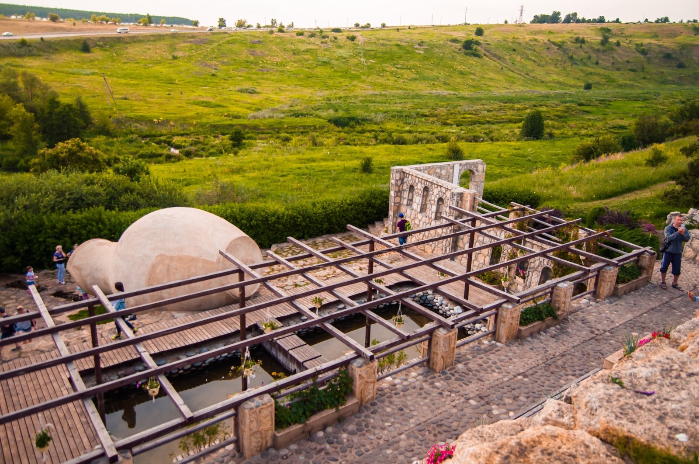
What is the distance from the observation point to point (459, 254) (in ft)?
45.7

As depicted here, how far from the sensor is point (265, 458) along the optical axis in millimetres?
8953

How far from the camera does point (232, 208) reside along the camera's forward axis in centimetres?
2127

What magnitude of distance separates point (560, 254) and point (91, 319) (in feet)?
50.3

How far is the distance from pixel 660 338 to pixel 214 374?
1061 cm

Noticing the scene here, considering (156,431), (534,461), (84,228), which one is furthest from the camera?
(84,228)

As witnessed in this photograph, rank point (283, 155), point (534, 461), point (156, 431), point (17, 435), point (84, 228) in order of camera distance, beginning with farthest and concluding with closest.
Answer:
point (283, 155)
point (84, 228)
point (17, 435)
point (156, 431)
point (534, 461)

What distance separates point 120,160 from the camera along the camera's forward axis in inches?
1325

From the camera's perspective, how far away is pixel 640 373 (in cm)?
690

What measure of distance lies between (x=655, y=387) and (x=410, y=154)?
34.2 m

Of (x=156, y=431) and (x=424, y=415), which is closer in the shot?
(x=156, y=431)

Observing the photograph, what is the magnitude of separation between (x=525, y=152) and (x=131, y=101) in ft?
143

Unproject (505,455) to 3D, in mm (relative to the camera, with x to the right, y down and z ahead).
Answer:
(1708, 2439, 5418)

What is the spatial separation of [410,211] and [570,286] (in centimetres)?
883

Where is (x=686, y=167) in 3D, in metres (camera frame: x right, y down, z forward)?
(20.23, -3.85, 29.77)

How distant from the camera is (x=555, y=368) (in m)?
12.0

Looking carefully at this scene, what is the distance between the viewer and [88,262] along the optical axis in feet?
52.9

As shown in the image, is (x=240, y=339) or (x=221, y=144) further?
(x=221, y=144)

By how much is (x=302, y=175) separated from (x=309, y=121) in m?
23.6

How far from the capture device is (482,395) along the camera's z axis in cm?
1092

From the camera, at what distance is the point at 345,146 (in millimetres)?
42594

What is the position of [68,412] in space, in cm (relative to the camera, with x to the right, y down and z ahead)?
(-603, 387, 1062)
